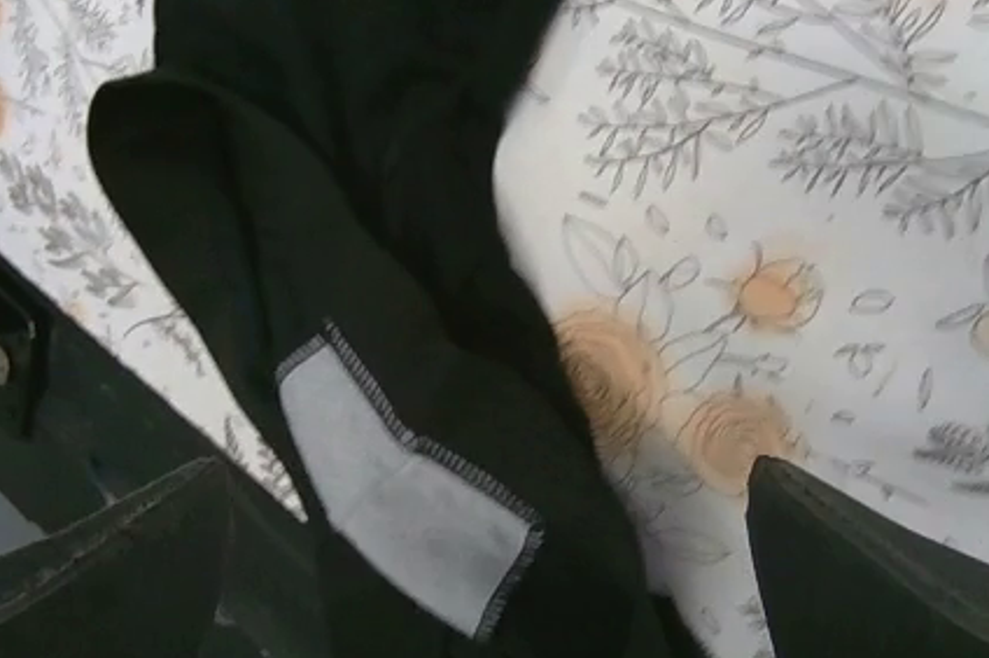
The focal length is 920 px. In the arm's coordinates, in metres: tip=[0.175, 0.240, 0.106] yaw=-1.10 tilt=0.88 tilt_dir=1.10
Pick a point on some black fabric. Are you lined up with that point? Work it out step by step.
Black fabric: at (297, 164)
Where the gripper would land if lowered vertically: (720, 379)
Offset right in the image ≈ -0.114 m
Offset up in the image ≈ 0.051 m
Image right, in the arm's axes = (cos(yaw), sin(yaw)) = (cos(-1.10), sin(-1.10)) = (0.454, -0.891)
Image up, in the arm's axes = (-sin(yaw), cos(yaw)) = (0.891, 0.454)
Move = offset right * image right + offset up * image up = -0.114 * (0.454, -0.891) + 0.051 * (0.891, 0.454) = (-0.006, 0.125) m
Target = tip + move = (0.175, 0.240) + (-0.006, 0.125) = (0.169, 0.365) m
Length of the move = sqrt((-0.006)^2 + 0.125^2) = 0.125 m
Lined up (within 0.02 m)? 0.125 >= 0.02, so no
